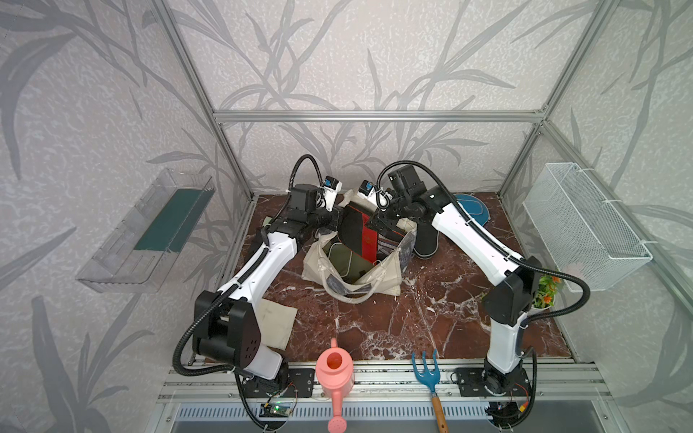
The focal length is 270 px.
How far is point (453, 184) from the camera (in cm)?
125.5
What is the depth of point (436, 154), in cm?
112.4
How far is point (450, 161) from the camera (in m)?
1.16
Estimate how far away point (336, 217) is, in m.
0.74
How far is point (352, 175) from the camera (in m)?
1.19
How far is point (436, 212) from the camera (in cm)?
55.7
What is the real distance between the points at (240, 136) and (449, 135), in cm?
82.4
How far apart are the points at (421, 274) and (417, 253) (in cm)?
7.9
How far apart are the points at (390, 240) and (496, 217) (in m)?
0.59
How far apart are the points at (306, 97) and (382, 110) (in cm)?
27.3
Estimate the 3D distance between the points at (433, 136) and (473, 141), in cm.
16.3
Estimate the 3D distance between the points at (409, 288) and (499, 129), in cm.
70.3
